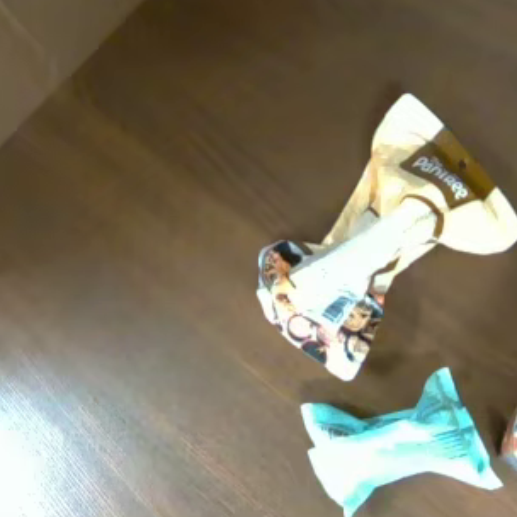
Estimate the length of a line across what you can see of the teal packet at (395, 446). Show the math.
Real span ≈ 11.8 cm
Edge pixels: (313, 468), (477, 426)
Span in the image = √((477 - 313)² + (468 - 426)²) = 169 px
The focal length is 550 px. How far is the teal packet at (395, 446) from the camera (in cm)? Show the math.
Distance = focal length · real span / span in the image = 550 · 11.8 / 169 = 38.4 cm
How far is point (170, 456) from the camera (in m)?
0.428
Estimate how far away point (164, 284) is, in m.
0.485
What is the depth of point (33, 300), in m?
0.501
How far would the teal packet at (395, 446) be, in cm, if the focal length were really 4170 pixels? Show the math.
Distance = focal length · real span / span in the image = 4170 · 11.8 / 169 = 291.2 cm
